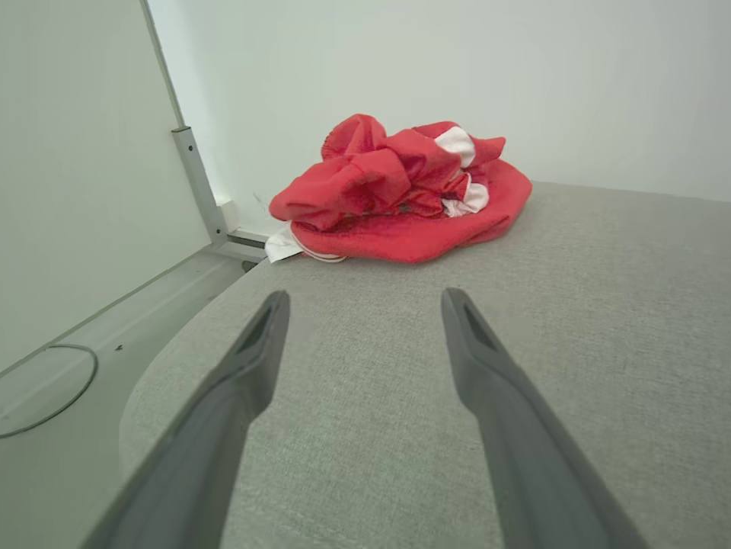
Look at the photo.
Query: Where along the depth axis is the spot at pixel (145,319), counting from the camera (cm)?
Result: 93.4 cm
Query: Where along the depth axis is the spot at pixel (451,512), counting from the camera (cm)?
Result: 18.2 cm
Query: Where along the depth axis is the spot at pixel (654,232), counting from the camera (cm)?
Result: 34.3 cm
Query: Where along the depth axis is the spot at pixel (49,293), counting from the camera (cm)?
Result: 73.8 cm
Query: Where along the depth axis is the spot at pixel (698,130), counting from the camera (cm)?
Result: 54.1 cm
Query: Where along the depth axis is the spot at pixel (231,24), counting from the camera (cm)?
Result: 80.6 cm
